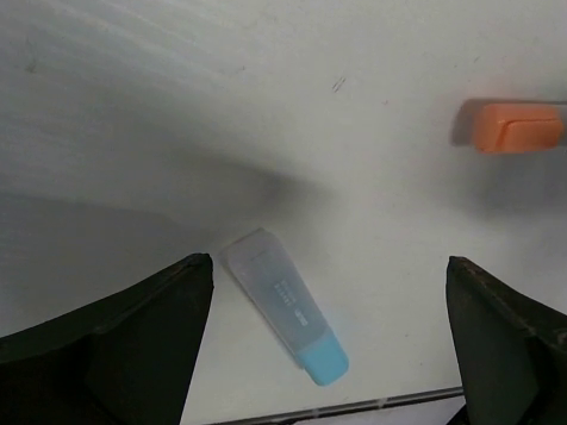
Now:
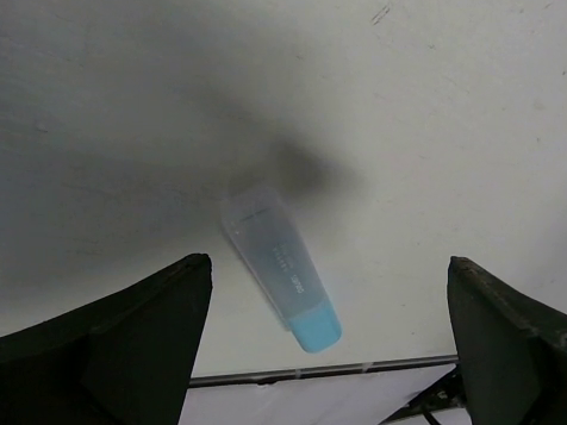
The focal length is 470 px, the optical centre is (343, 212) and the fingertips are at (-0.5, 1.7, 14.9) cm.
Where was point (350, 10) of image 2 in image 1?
[314, 82]
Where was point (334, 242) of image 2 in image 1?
[328, 272]
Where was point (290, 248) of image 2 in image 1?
[289, 282]
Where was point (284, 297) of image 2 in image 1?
[289, 329]
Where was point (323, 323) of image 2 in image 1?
[330, 354]
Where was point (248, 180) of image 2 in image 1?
[246, 227]
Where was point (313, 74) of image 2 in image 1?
[290, 131]
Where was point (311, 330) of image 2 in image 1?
[320, 362]
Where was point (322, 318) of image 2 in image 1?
[328, 349]
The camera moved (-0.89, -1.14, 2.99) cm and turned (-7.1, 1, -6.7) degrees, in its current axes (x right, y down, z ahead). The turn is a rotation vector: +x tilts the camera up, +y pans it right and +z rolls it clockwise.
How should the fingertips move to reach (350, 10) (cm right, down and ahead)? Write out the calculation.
Match in image 1: (314, 82)
Lens distortion: small
With the camera's turn undone = (314, 82) rotated by (7.1, -1, 6.7) degrees = (324, 14)
Disparity in x = 324 - 350 = -26 px
Pixels from centre = 324 - 343 = -19 px
Depth = (focal length × move right - pixels from centre × move ahead) / disparity = (470 × (-0.89) - (-19) × 2.99) / (-26) = (-418.3 - (-56.81)) / (-26) = -361.49 / (-26) = 13.9 cm
Right of the camera = (x - centre x) × depth / focal length = (350 - 343) × 13.9 / 470 = 0.2 cm
Down from the camera = (y - centre y) × depth / focal length = (10 - 212) × 13.9 / 470 = -6.0 cm
From the fingertips = (right, down, depth) - fingertips = (0.2, -6.0, 13.9) - (-0.5, 1.7, 14.9) = (0.7, -7.7, -1.0) cm
Would closing now pinch that exact spot? no
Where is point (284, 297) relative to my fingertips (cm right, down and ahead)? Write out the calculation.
Match in image 1: (289, 329)
Lens distortion: small
With the camera's turn undone = (289, 329) rotated by (7.1, -1, 6.7) degrees = (272, 262)
Disparity in y = 262 - 297 = -35 px
Pixels from centre = 262 - 212 = 50 px
Depth = (focal length × move down - pixels from centre × move ahead) / disparity = (470 × (-1.14) - 50 × 2.99) / (-35) = (-535.8 - 149.5) / (-35) = -685.3 / (-35) = 19.6 cm
Right of the camera = (x - centre x) × depth / focal length = (284 - 343) × 19.6 / 470 = -2.5 cm
Down from the camera = (y - centre y) × depth / focal length = (297 - 212) × 19.6 / 470 = 3.5 cm
From the fingertips = (right, down, depth) - fingertips = (-2.5, 3.5, 19.6) - (-0.5, 1.7, 14.9) = (-2.0, 1.8, 4.7) cm
Would closing now pinch that exact spot? no
